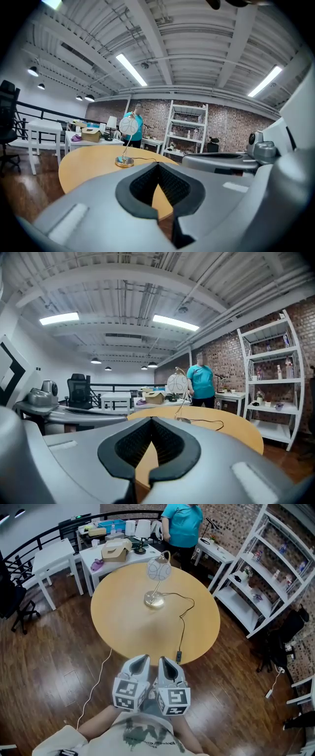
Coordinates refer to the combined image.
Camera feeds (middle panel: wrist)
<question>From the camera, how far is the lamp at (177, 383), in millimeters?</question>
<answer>Approximately 489 millimeters.</answer>
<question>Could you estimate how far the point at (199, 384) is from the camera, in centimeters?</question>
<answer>Approximately 154.7 centimeters.</answer>
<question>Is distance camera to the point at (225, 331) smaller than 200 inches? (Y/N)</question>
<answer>Y.</answer>
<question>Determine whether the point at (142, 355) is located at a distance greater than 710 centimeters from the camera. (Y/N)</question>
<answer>N.</answer>
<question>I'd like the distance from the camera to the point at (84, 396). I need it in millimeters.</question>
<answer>Approximately 1614 millimeters.</answer>
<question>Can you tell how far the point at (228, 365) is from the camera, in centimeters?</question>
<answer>Approximately 196.3 centimeters.</answer>
